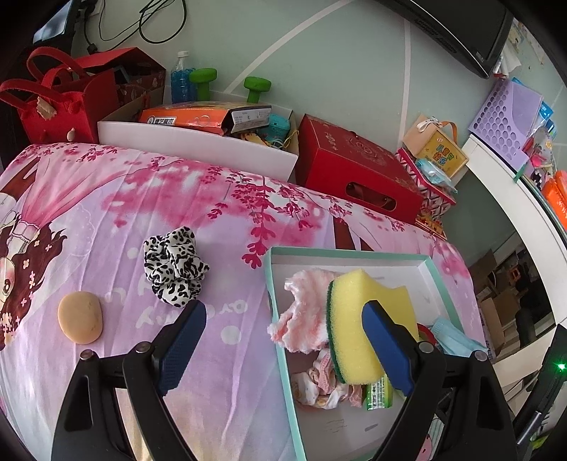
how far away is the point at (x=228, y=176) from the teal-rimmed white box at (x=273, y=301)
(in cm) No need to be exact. ~21 cm
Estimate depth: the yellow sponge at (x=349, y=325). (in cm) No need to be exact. Roughly 12 cm from the viewpoint.
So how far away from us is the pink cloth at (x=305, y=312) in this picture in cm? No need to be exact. About 16 cm from the camera.
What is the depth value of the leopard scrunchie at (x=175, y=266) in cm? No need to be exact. Roughly 16 cm from the viewpoint.
